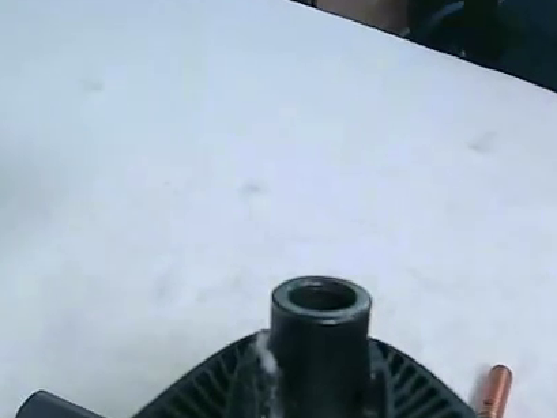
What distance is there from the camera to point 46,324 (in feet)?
0.862

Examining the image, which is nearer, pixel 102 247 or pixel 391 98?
pixel 102 247

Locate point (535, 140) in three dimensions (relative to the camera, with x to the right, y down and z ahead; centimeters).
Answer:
(16.1, -4.3, 37.6)

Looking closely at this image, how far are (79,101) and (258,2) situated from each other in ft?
0.657

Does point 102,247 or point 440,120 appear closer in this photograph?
point 102,247

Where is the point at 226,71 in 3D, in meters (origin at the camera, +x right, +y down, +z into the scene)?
(-0.035, -0.094, 0.435)

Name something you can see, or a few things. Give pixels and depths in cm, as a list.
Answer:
- black sleeve [320, 368]: 11.0 cm

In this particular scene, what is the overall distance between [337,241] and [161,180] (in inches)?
4.05

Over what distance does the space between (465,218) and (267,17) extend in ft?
0.878

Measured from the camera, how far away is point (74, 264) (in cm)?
29.0

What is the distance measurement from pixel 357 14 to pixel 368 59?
32.00 inches

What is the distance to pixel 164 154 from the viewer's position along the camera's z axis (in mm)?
357

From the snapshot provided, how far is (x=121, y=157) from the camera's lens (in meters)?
0.355

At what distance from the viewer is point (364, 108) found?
1.319 feet

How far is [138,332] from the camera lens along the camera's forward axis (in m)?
0.259

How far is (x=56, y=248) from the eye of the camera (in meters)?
0.299

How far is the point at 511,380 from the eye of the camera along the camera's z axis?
0.236 metres

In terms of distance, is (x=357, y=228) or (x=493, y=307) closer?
(x=493, y=307)
